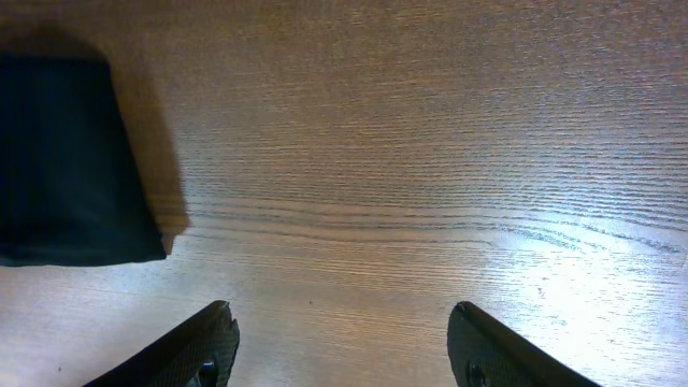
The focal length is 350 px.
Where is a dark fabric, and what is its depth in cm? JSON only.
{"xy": [77, 221], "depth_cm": 25.5}
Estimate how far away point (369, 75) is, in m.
0.197
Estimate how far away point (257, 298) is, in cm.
28.9
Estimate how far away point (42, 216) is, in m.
0.257
